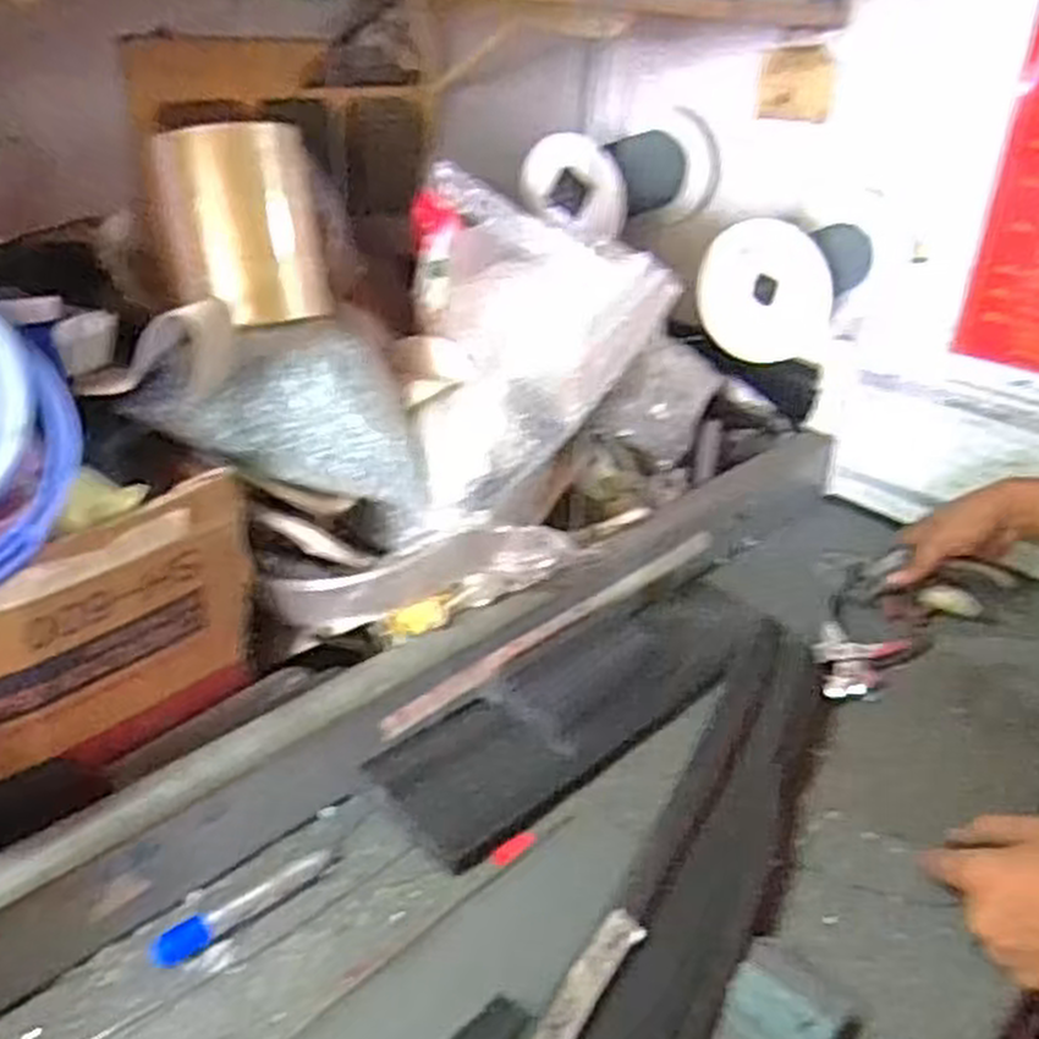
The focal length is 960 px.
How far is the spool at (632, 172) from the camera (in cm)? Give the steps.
Edges: (520, 196), (720, 154)
Real size parallel to the image plane ≈ 24.1 cm
Size in the image = √((720 − 520)² + (196 − 154)²) = 204 px
Distance = focal length × real size ÷ size in the image = 960 × 24.1 ÷ 204 = 113.4 cm
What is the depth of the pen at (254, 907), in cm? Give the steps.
Edges: (151, 961), (333, 852)
Real size parallel to the image plane ≈ 13.6 cm
Size in the image = √((333 − 151)² + (961 − 852)²) = 212 px
Distance = focal length × real size ÷ size in the image = 960 × 13.6 ÷ 212 = 61.6 cm
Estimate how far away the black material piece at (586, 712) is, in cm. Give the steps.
Edges: (406, 827), (742, 603)
Real size parallel to the image plane ≈ 33.1 cm
Size in the image = √((742 − 406)² + (827 − 603)²) = 404 px
Distance = focal length × real size ÷ size in the image = 960 × 33.1 ÷ 404 = 78.7 cm
